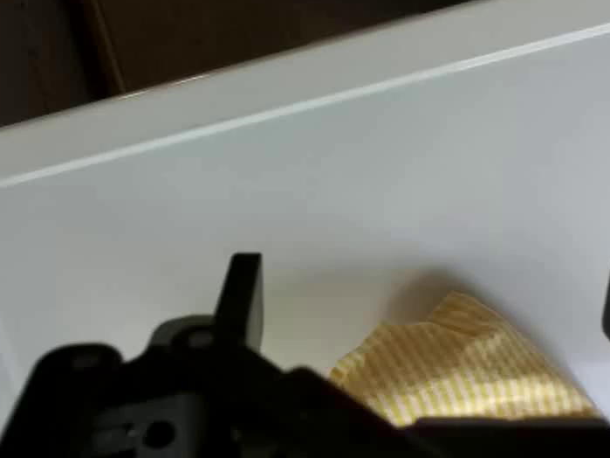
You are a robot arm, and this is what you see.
viewer distance to the point at (279, 244) (cm): 47.3
the point at (264, 197) camera depth (cm): 46.5
range to the point at (579, 97) (cm): 42.9
larger camera distance the point at (161, 405) or the point at (425, 58): point at (425, 58)
the point at (411, 53) distance to camera (cm): 43.1
line length the point at (411, 53) to the point at (579, 97) (cm): 11.7
the point at (100, 192) depth value (cm): 47.5
est. distance the point at (161, 405) to the point at (264, 197) (cm): 35.7
